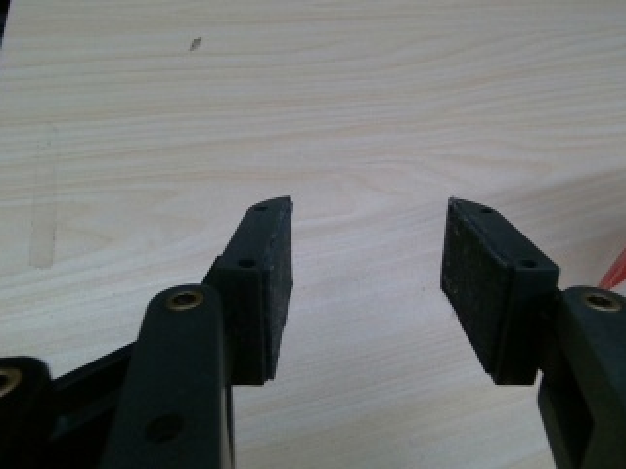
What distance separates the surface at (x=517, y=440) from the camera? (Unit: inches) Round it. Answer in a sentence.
The estimated depth of the surface at (x=517, y=440) from the camera is 6 in.
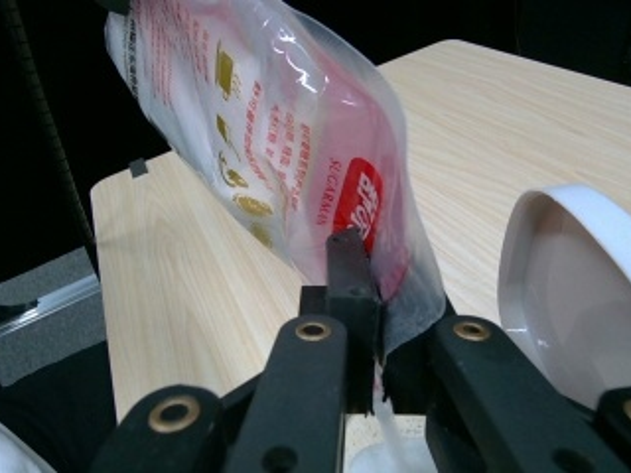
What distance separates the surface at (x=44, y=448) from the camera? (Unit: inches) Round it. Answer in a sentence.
The estimated depth of the surface at (x=44, y=448) from the camera is 14 in.
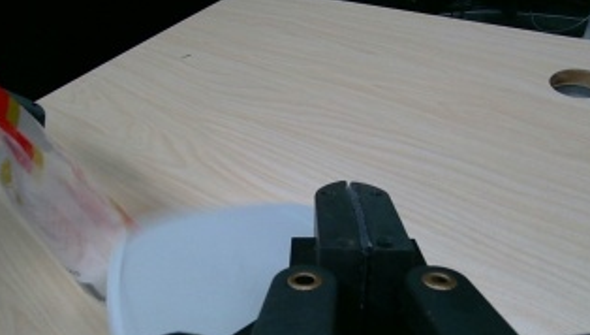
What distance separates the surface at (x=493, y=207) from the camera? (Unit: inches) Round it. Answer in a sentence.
The estimated depth of the surface at (x=493, y=207) from the camera is 11 in.
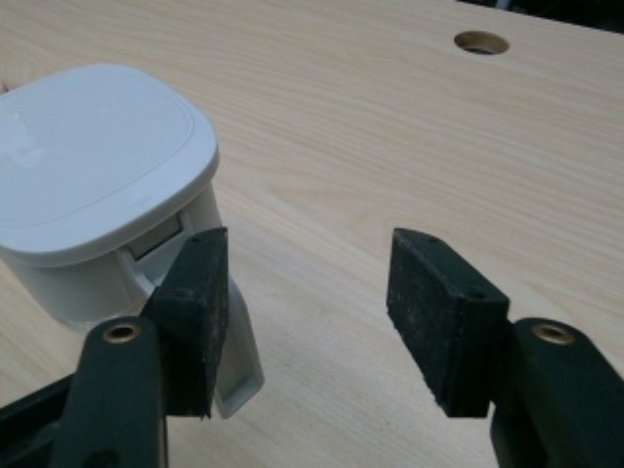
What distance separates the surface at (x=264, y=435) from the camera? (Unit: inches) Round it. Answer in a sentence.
The estimated depth of the surface at (x=264, y=435) from the camera is 7 in.
